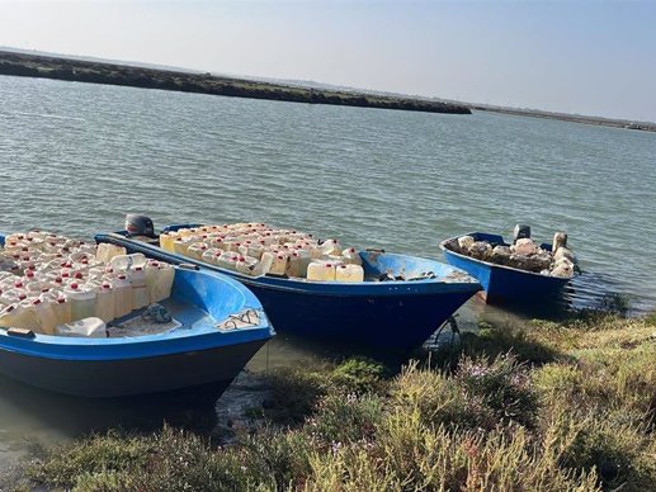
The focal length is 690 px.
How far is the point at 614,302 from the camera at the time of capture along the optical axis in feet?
52.7

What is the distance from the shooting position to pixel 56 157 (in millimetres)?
27079

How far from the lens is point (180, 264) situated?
11273 millimetres

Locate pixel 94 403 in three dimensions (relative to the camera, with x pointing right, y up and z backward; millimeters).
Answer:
(-2874, -1945, -8342)

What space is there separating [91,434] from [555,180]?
3788 centimetres

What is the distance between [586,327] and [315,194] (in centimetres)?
1394

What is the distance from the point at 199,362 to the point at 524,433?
3751 millimetres

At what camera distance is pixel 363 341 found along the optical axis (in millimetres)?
11070

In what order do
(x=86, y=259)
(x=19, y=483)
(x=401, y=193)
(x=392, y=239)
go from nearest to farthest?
1. (x=19, y=483)
2. (x=86, y=259)
3. (x=392, y=239)
4. (x=401, y=193)

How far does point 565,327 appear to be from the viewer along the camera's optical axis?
1361cm

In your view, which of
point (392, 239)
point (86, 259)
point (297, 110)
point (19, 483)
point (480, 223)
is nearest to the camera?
point (19, 483)

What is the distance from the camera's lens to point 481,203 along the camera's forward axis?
29.0 metres

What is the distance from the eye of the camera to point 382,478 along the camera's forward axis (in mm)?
4950

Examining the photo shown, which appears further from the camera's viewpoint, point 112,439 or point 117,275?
point 117,275

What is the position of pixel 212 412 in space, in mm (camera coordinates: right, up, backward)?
(-1458, -2105, -8620)

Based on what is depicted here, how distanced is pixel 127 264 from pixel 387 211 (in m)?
15.2

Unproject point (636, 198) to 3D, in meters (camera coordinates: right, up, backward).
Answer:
(16.91, 2.61, -38.62)

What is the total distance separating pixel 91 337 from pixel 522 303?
9.48 metres

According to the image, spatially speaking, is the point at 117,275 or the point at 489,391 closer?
the point at 489,391

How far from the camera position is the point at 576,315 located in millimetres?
14637

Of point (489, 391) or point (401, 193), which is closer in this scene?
point (489, 391)

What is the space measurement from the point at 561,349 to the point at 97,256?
310 inches

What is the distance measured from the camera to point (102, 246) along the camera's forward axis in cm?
1127
